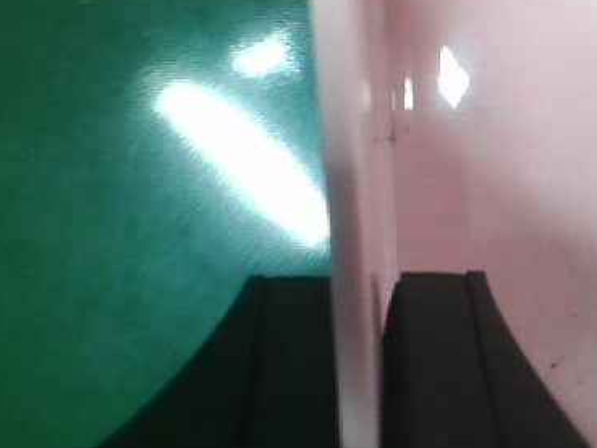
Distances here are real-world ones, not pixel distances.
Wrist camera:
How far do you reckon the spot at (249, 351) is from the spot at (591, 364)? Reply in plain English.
Straight-line distance, the spot at (249, 351) to the spot at (591, 364): 13.3 cm.

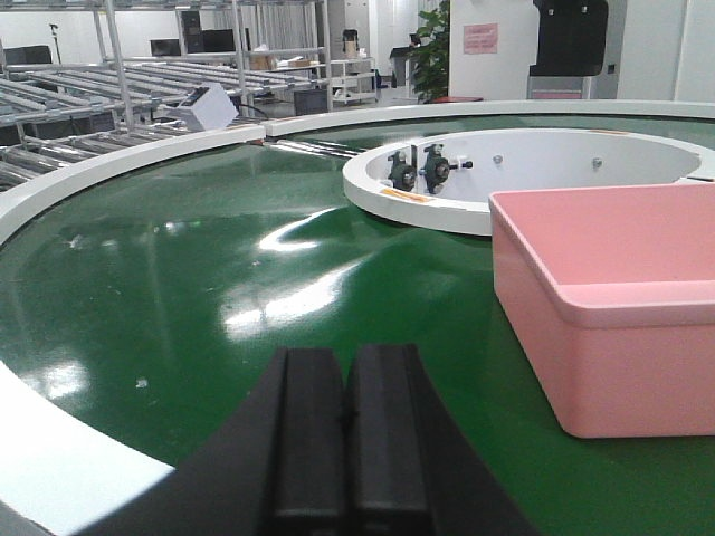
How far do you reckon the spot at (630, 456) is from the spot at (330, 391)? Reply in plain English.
Straight-line distance, the spot at (630, 456) to the spot at (330, 391): 29.6 cm.

